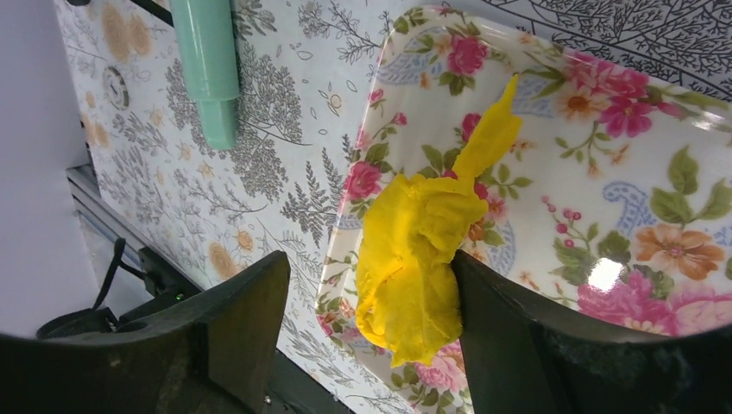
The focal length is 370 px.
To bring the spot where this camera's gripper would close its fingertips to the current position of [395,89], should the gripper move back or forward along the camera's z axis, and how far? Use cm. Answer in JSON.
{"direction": "forward", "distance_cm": 2.6}

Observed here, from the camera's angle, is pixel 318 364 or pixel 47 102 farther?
pixel 47 102

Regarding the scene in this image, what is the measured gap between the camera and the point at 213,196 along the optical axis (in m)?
0.318

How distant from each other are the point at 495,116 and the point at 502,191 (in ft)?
0.150

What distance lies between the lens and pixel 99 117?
1.322 feet

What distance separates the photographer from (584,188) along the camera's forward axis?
0.480ft

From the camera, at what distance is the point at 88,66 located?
1.239ft

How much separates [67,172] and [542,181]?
63.9cm

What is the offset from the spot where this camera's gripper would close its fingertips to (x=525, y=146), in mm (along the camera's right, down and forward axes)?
(65, -45, 5)

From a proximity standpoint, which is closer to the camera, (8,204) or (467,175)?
(467,175)

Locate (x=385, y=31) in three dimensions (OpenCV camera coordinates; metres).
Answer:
(0.007, -0.085, 0.176)

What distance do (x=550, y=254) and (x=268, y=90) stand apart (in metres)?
0.187

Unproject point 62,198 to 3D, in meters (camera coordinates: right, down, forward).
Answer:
(-0.456, -0.019, 0.548)

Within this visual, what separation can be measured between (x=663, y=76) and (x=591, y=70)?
25 millimetres

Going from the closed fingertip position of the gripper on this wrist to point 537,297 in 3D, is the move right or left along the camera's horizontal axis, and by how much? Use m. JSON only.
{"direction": "right", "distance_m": 0.044}

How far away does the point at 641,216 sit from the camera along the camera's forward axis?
13.8 centimetres

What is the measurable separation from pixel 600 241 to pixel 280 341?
27.7cm

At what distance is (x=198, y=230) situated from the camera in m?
0.358

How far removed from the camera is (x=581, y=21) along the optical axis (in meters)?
0.131

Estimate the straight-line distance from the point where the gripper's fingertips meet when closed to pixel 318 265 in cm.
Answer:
12.5

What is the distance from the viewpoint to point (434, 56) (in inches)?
6.50

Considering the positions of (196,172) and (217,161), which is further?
(196,172)

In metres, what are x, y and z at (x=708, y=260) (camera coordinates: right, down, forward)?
(0.119, 0.017, 0.130)

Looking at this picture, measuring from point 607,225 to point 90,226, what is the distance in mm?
657

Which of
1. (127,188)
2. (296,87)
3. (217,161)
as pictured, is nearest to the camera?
(296,87)

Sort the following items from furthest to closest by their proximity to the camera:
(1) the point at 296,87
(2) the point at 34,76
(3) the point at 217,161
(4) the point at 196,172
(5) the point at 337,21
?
(2) the point at 34,76
(4) the point at 196,172
(3) the point at 217,161
(1) the point at 296,87
(5) the point at 337,21

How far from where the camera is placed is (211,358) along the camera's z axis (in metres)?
0.079
